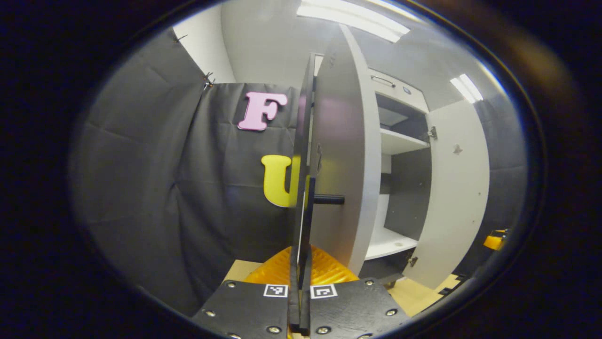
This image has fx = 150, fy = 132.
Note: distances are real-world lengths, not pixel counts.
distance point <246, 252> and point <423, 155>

1197mm.

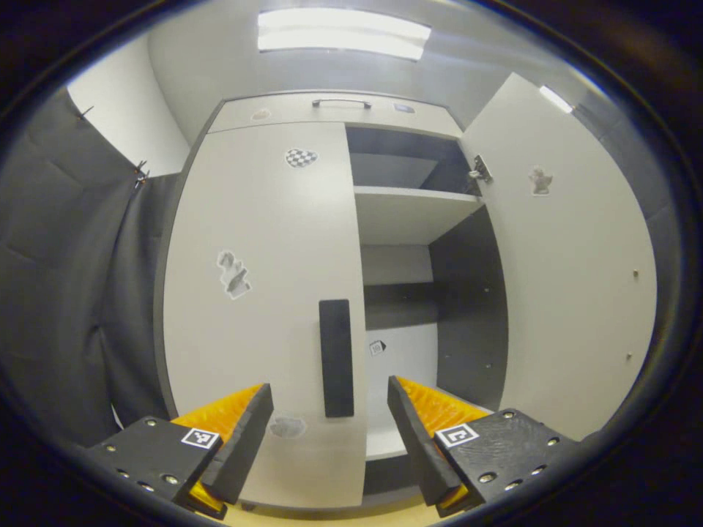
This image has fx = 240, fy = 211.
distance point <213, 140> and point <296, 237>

300mm.

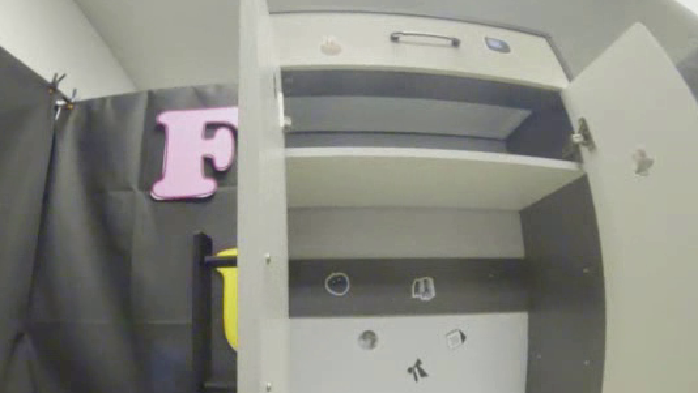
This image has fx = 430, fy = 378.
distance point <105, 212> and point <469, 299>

963mm.

